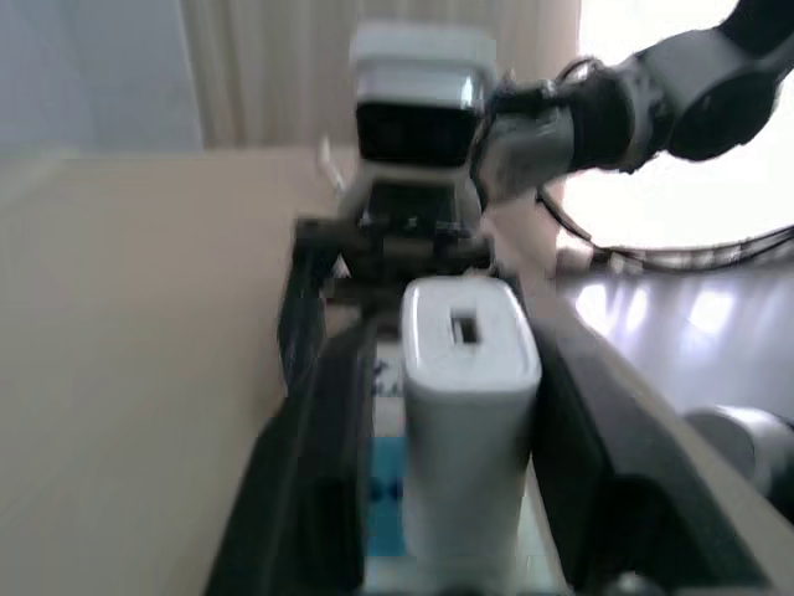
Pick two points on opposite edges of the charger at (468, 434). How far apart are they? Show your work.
True span ≈ 2.1 cm
Endpoints: (406, 436), (529, 434)
Span in the image = √((529 − 406)² + (436 − 434)²) = 123 px
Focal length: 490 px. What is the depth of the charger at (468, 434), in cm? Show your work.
Distance = focal length × true span / span in the image = 490 × 2.1 / 123 = 8.4 cm
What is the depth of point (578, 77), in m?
0.285
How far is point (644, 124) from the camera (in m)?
0.277
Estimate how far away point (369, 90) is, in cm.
15.0
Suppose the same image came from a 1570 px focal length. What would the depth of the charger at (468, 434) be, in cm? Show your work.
Distance = focal length × true span / span in the image = 1570 × 2.1 / 123 = 26.8 cm
